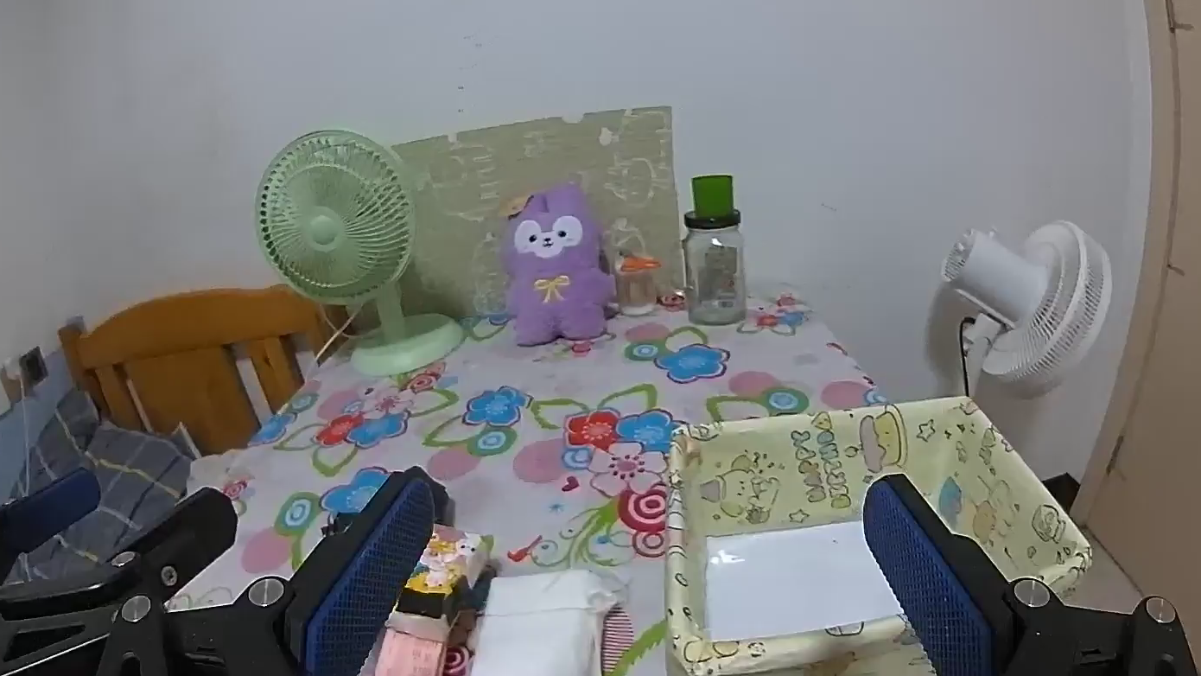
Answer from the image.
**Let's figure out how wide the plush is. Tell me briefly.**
12.7 cm

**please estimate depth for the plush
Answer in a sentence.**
I'd estimate 68.2 cm.

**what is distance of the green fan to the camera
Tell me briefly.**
About 52.9 cm.

